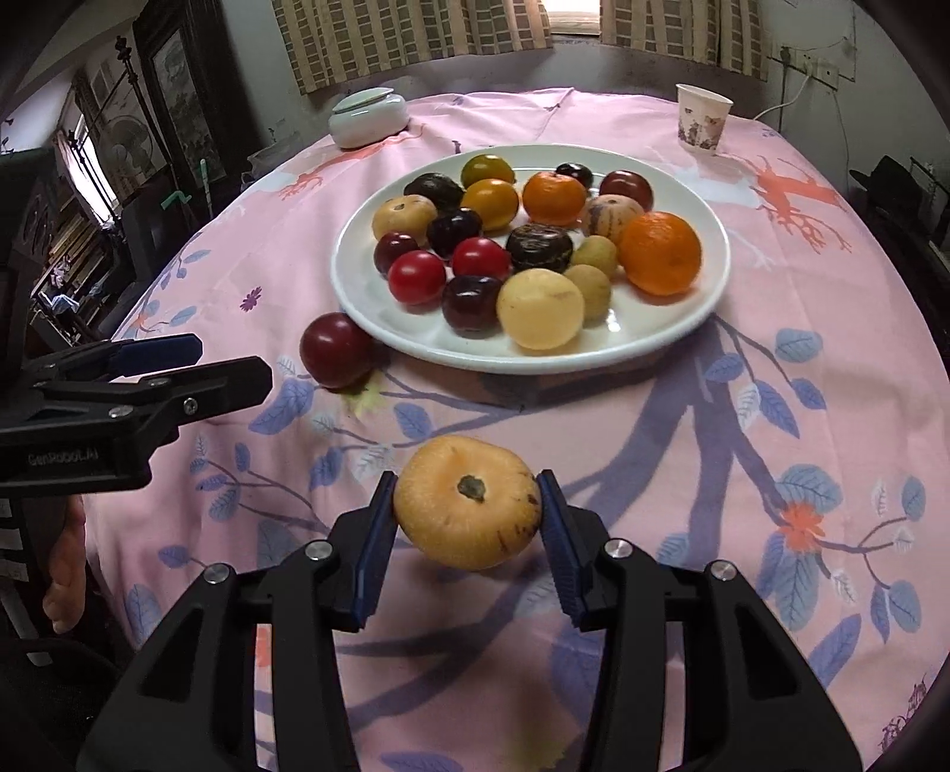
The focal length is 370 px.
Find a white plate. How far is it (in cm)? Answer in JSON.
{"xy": [638, 325], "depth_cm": 17.3}
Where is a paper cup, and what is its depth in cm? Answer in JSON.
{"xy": [700, 135], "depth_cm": 29.1}
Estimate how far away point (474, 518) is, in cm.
9.7
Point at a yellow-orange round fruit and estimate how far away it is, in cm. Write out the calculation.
Location: (466, 499)
Opposite edges: (397, 481), (538, 527)
Size in pixels = √((538 - 397)² + (527 - 481)²) = 148 px
True size ≈ 4.4 cm
Distance from the camera = focal length × true size / size in pixels = 370 × 4.4 / 148 = 11.0 cm
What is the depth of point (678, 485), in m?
0.131
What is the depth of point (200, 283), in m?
0.317
